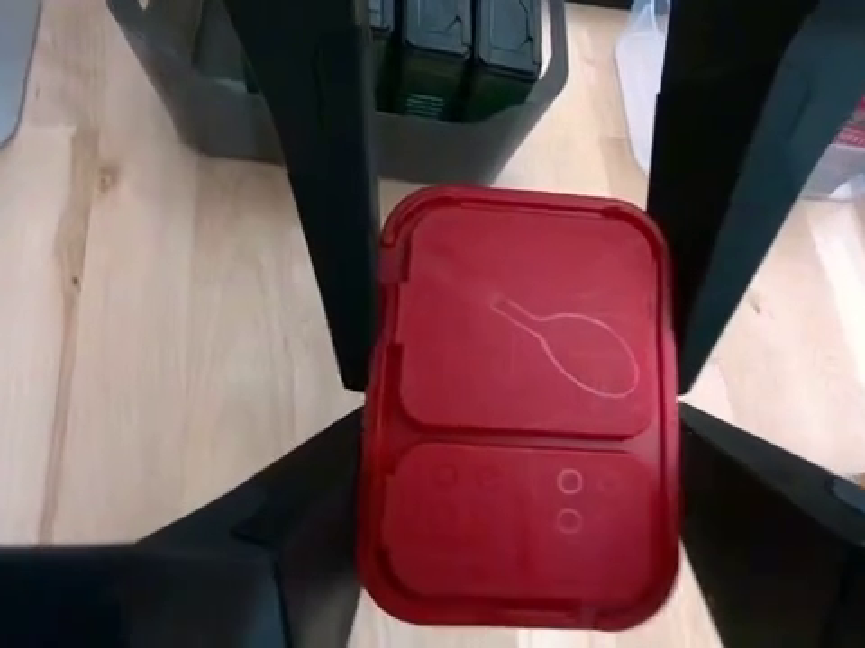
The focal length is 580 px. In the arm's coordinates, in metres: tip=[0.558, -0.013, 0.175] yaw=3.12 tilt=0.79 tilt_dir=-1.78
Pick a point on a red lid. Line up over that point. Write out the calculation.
Red lid: pixel (516, 396)
Where the gripper would land: (519, 425)
Gap right in the image ≈ -0.008 m
Gap up in the image ≈ -0.002 m
Image right, in the arm's axes = (cos(yaw), sin(yaw)) = (cos(3.12), sin(3.12)) = (-1.000, 0.022)
Image up, in the arm's axes = (-sin(yaw), cos(yaw)) = (-0.022, -1.000)
Move = gap right × image right + gap up × image up = -0.008 × (-1.000, 0.022) + (-0.002) × (-0.022, -1.000) = (0.008, 0.002) m
New position = tip + move = (0.558, -0.013) + (0.008, 0.002) = (0.566, -0.011) m
Length of the move = √(0.008² + 0.002²) = 0.008 m
Lined up to begin with (within 0.02 m)? 0.008 < 0.02, so yes
